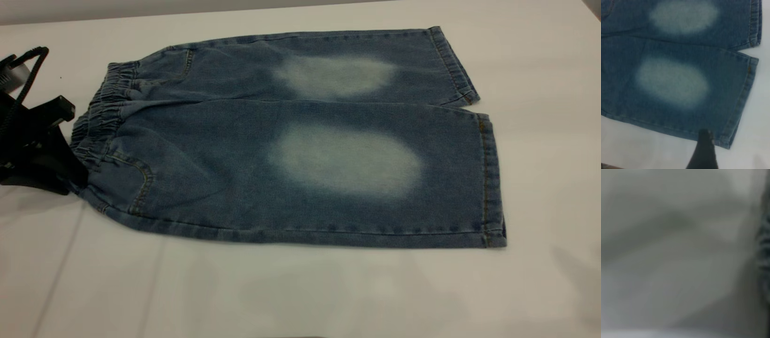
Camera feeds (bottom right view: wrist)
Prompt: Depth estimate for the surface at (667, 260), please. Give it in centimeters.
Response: 19.1 centimeters

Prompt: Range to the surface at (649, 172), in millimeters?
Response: 176 millimeters

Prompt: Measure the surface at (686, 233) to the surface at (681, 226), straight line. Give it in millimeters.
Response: 4 millimeters

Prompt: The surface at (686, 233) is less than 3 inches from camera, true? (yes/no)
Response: No

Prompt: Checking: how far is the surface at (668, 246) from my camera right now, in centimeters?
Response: 18.9 centimeters

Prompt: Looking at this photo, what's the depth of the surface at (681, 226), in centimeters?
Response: 18.7 centimeters

